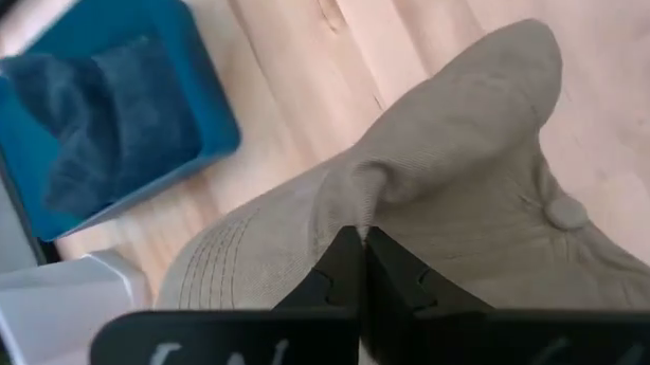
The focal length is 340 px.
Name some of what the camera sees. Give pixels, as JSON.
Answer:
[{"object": "beige cap", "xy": [455, 192]}]

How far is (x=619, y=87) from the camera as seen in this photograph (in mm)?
243

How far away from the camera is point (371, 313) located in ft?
0.285

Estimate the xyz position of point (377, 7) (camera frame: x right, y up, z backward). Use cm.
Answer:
(4.6, 15.2, -29.8)

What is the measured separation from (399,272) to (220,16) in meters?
0.361

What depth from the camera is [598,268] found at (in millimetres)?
236

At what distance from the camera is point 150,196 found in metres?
0.391

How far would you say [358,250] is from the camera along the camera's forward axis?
8.5 centimetres

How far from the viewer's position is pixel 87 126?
0.313 m

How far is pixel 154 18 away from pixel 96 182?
0.543 ft

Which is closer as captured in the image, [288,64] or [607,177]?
[607,177]

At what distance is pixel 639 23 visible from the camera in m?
0.235

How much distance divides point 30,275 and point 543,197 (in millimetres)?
486

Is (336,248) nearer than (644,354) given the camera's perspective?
No

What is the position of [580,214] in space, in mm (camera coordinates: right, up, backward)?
(189, -23, -247)

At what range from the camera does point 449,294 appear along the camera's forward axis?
0.062 meters

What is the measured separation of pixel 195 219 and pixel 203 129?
0.132 metres

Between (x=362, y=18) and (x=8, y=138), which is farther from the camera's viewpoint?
(x=8, y=138)
